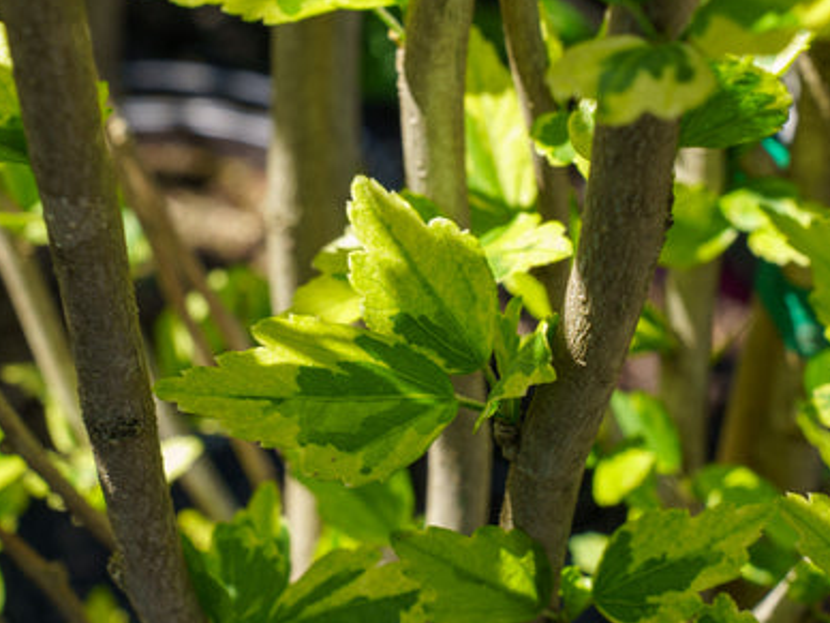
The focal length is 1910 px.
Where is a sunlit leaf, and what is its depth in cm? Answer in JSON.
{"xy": [324, 399], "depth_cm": 30.6}
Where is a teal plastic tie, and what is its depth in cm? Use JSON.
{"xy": [790, 311], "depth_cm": 44.7}
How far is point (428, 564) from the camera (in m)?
0.323
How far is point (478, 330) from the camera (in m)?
0.307
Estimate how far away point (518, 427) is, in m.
0.325
